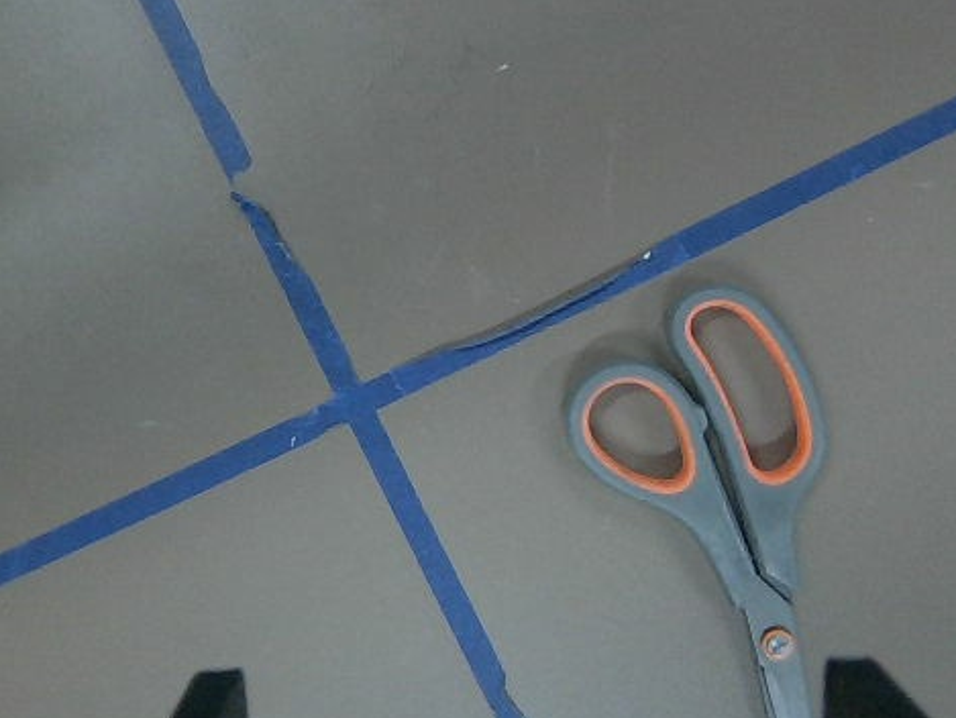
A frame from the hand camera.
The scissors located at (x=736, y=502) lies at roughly 12 in from the camera.
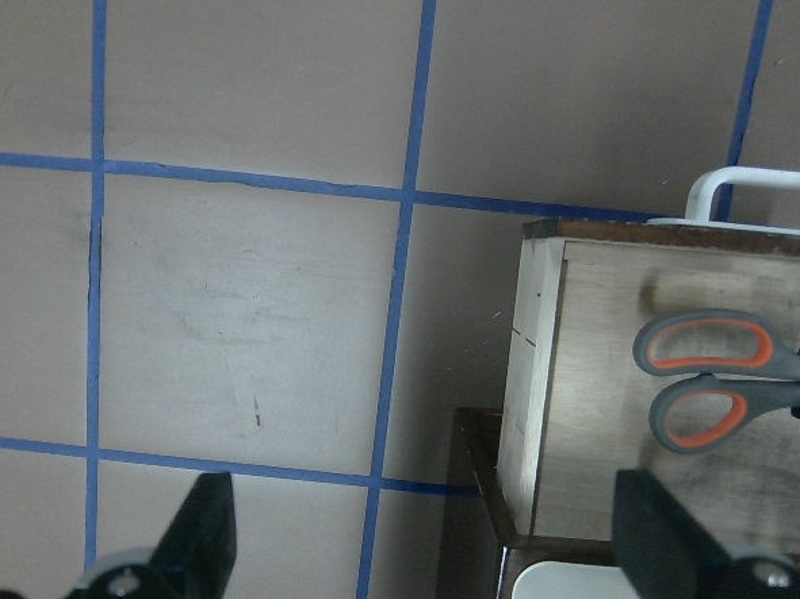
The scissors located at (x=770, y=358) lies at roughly 14 in from the camera.
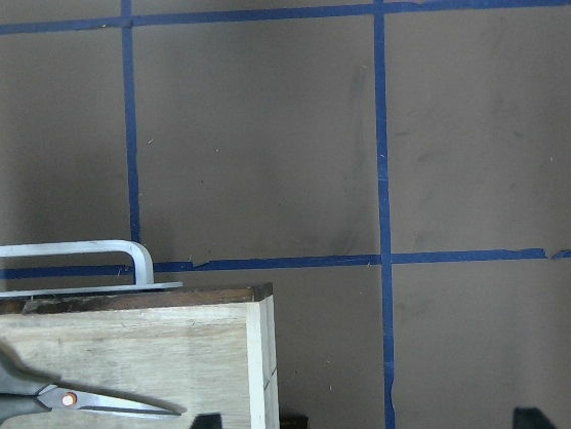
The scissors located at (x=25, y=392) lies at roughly 13 in from the camera.
